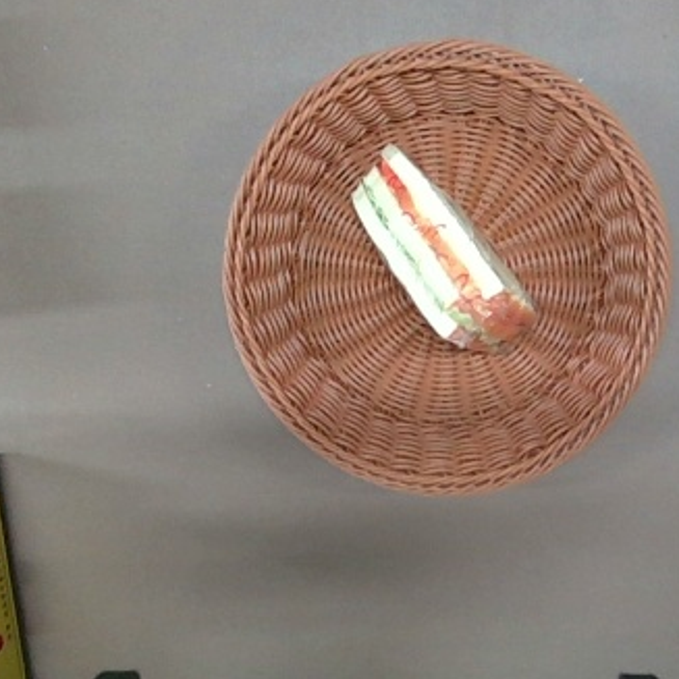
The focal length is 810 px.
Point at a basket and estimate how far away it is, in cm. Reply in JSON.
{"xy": [297, 335], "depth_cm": 57.9}
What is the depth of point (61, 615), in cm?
65.7
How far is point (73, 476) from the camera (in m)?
0.627
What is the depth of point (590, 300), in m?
0.569
